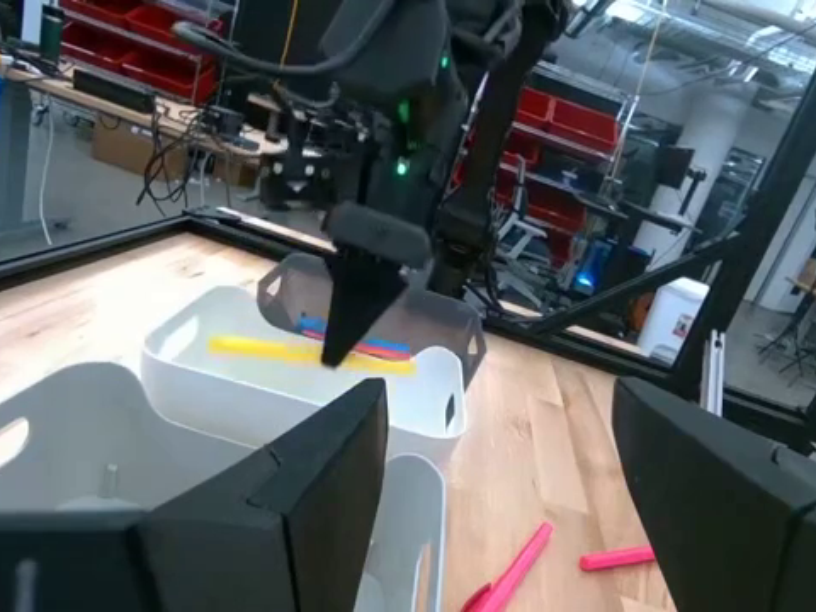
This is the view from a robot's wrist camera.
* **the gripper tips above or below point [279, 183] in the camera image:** below
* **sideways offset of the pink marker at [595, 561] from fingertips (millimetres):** right by 86
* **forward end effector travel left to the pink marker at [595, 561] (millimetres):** 201
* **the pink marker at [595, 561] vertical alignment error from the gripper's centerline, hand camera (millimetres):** down by 237
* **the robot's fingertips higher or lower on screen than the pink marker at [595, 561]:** higher
